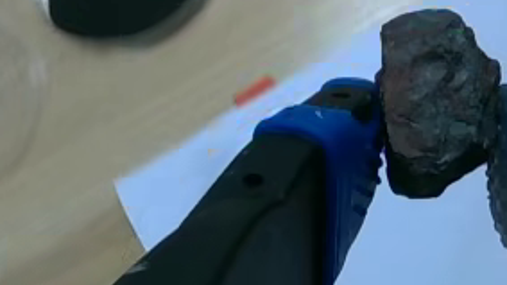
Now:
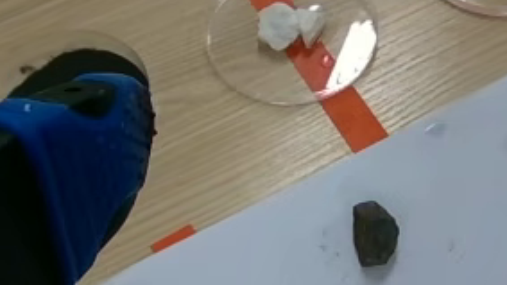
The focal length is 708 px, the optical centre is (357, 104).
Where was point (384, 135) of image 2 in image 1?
out of view
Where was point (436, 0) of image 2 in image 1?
out of view
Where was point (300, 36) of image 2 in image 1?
out of view
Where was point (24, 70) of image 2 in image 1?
out of view
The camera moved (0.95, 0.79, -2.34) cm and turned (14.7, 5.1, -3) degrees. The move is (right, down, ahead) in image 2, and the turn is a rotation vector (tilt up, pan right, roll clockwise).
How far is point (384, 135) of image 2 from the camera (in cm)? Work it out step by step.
In image 1: out of view, so can't triangulate
Depth ~ 33.9 cm
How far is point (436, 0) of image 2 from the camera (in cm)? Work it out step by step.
In image 1: out of view, so can't triangulate
Depth ~ 38.7 cm
